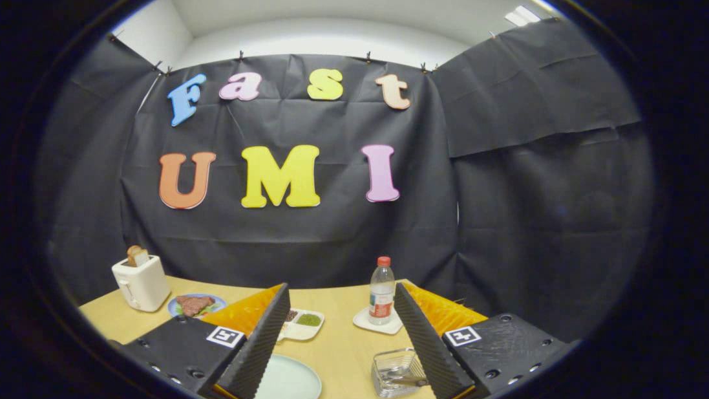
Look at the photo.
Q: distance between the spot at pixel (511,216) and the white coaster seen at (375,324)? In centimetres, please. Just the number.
73.5
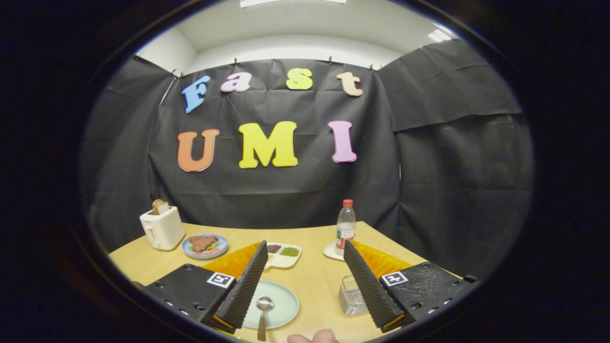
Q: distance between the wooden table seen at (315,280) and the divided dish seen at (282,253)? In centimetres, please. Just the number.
18.3
